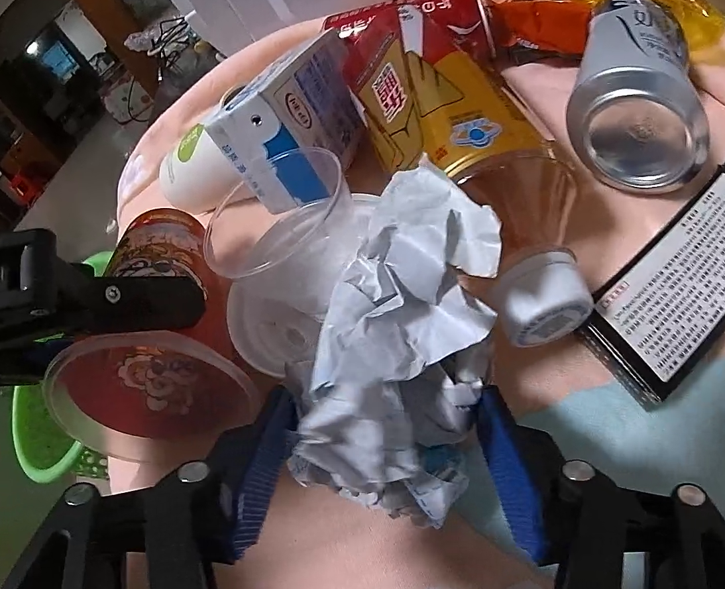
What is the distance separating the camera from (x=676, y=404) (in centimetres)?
10.5

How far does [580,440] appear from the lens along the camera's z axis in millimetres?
115

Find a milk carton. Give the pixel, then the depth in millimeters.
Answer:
(289, 118), 165 millimeters

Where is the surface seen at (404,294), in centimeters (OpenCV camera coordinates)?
(1.0, 0.0, 10.0)

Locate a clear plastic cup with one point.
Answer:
(282, 233)

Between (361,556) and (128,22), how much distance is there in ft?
3.85

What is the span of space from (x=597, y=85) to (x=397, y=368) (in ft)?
0.40

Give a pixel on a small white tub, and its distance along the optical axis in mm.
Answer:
[541, 299], 103 mm

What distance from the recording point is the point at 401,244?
0.332ft

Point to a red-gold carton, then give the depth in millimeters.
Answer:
(431, 98), 129 millimeters

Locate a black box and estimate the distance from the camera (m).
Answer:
(700, 291), 0.102 m

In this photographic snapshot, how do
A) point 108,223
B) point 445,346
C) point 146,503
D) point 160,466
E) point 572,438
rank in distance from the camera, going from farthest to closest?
point 108,223, point 160,466, point 572,438, point 445,346, point 146,503

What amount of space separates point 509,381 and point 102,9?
46.28 inches

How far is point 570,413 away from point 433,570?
0.07 m

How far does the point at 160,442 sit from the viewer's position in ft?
0.56

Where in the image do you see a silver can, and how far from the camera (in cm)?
(635,118), 11.5 cm

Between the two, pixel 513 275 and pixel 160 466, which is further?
pixel 160 466

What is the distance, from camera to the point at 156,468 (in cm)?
17.3

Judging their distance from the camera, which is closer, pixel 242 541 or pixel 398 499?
pixel 242 541

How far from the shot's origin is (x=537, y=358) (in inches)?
5.35

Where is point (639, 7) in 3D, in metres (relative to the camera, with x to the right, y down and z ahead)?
(0.118, -0.125, 0.112)

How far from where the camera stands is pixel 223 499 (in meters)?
0.07

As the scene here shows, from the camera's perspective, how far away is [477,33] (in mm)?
200
